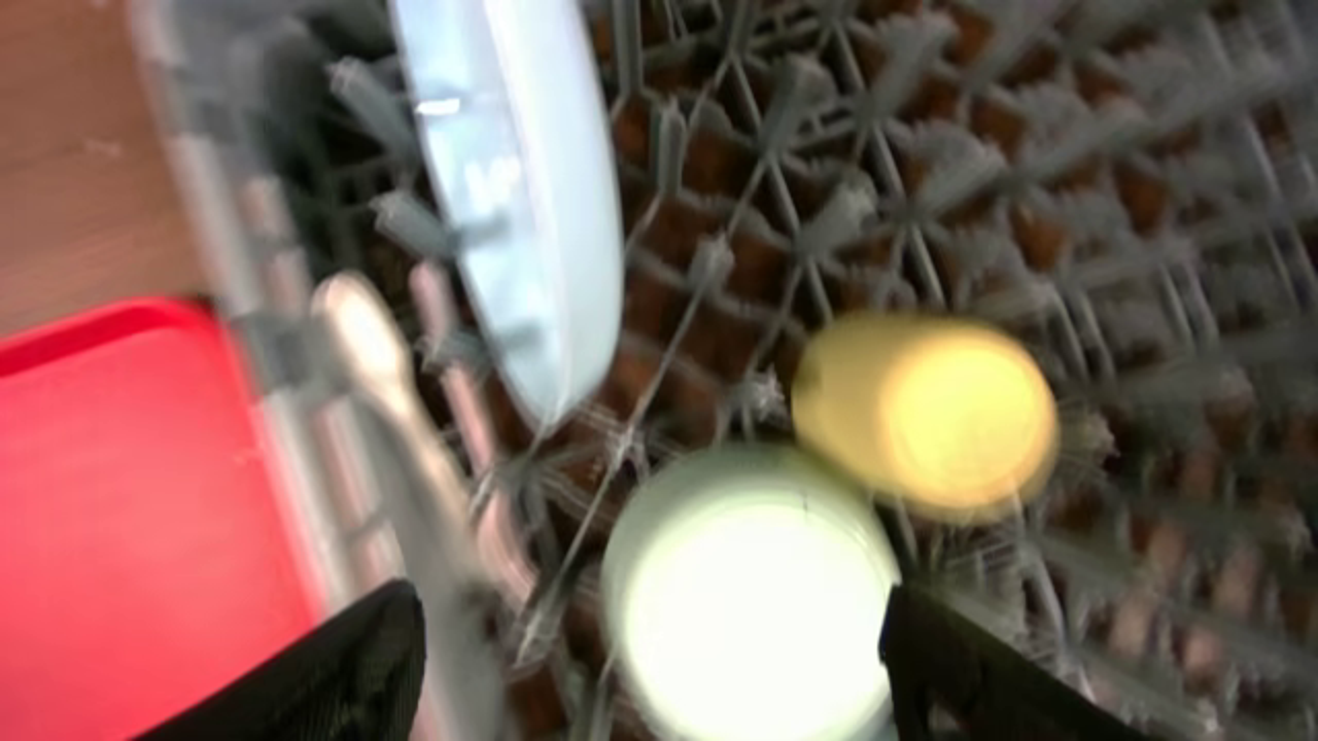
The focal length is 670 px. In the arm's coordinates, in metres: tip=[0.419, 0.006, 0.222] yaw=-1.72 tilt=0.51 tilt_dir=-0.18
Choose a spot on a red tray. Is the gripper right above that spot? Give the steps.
Red tray: at (153, 587)
Spot straight below the gripper: (647, 496)
Error right in the picture ≈ -0.238 m
Error up in the picture ≈ -0.053 m
Picture right, in the arm's axes = (cos(yaw), sin(yaw)) = (cos(-1.72), sin(-1.72)) = (-0.149, -0.989)
Picture up, in the arm's axes = (-sin(yaw), cos(yaw)) = (0.989, -0.149)
Move = error right * picture right + error up * picture up = -0.238 * (-0.149, -0.989) + (-0.053) * (0.989, -0.149) = (-0.017, 0.243) m
Target = tip + move = (0.419, 0.006) + (-0.017, 0.243) = (0.402, 0.249) m
Length of the move = sqrt((-0.017)^2 + 0.243^2) = 0.244 m
Lined up (within 0.02 m)? 0.244 >= 0.02, so no
